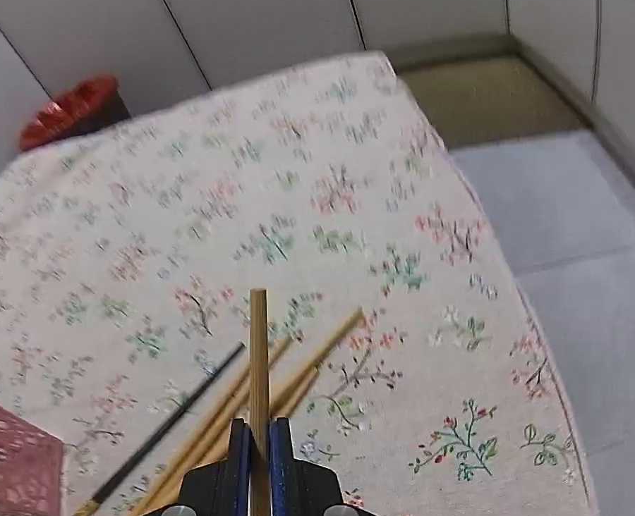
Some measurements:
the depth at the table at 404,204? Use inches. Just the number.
13.2
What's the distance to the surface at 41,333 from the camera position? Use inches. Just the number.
13.9
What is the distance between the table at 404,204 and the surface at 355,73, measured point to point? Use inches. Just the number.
8.9
